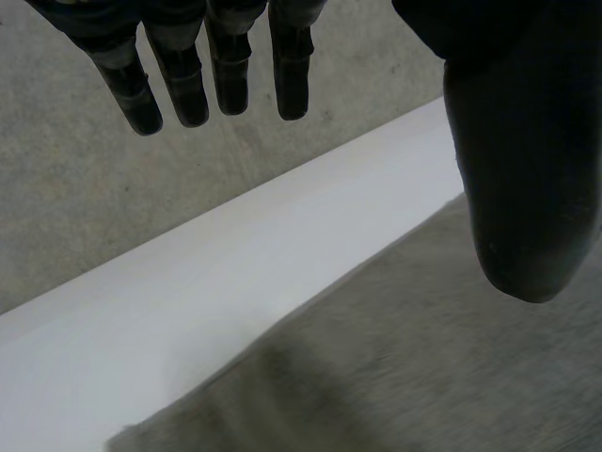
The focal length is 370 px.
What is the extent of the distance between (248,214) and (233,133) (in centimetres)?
18.2

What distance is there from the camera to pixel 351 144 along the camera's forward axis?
31.32 inches

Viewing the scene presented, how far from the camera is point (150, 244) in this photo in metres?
0.648

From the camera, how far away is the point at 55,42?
21.38 inches

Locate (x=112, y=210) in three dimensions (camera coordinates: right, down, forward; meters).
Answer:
(-0.327, -0.032, 0.633)

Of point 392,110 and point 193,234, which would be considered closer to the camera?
point 193,234

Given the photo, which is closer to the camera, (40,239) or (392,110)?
(40,239)

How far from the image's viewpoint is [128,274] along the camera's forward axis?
562 millimetres

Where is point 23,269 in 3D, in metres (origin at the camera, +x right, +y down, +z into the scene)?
(-0.451, 0.066, 0.592)

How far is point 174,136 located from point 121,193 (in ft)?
0.443

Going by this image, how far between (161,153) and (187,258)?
0.222 meters

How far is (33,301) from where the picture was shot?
23.32 inches

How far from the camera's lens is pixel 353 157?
27.95 inches

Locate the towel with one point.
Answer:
[424, 368]

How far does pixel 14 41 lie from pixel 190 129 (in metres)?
0.266

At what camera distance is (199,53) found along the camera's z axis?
2.088 ft

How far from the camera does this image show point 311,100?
29.92 inches
